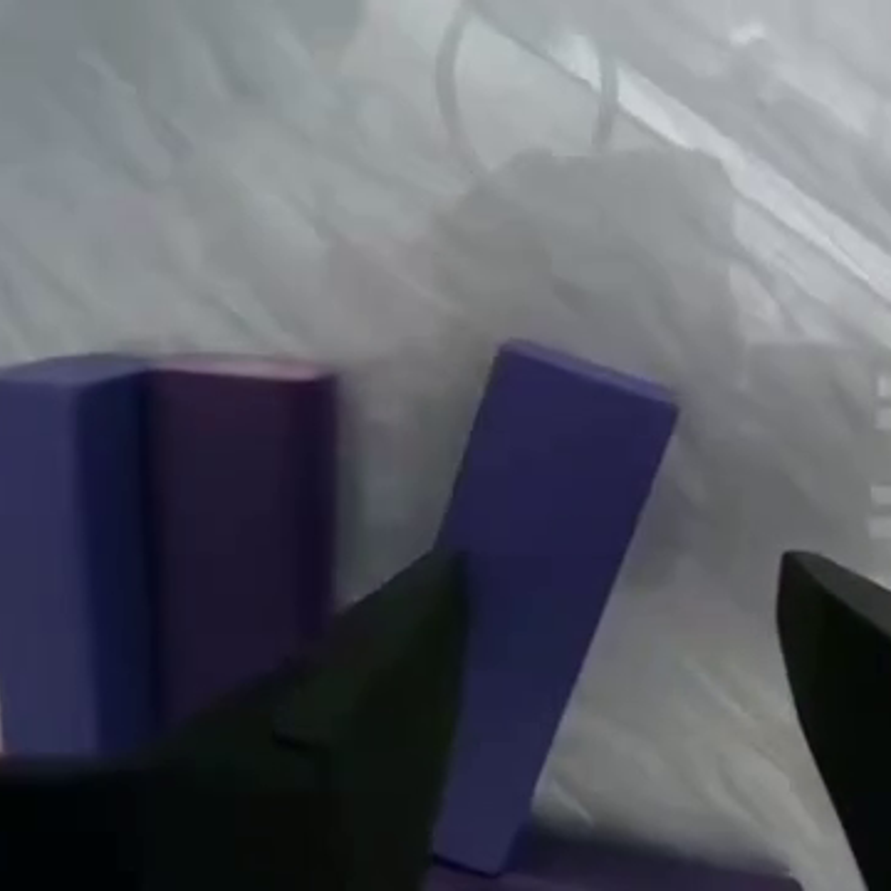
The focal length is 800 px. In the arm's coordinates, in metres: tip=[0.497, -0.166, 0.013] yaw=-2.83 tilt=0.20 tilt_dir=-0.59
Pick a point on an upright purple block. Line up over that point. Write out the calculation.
Upright purple block: pixel (550, 582)
Spot straight below the gripper: (631, 582)
Offset right in the picture ≈ -0.010 m
Offset up in the picture ≈ 0.001 m
Picture right, in the arm's axes = (cos(yaw), sin(yaw)) = (cos(-2.83), sin(-2.83)) = (-0.952, -0.307)
Picture up, in the arm's axes = (-sin(yaw), cos(yaw)) = (0.307, -0.952)
Move = offset right × picture right + offset up × picture up = -0.010 × (-0.952, -0.307) + 0.001 × (0.307, -0.952) = (0.010, 0.002) m
Target = tip + move = (0.497, -0.166) + (0.010, 0.002) = (0.507, -0.164) m
Distance to move = √(0.010² + 0.002²) = 0.010 m
Already lined up (within 0.02 m)? 0.010 < 0.02, so yes
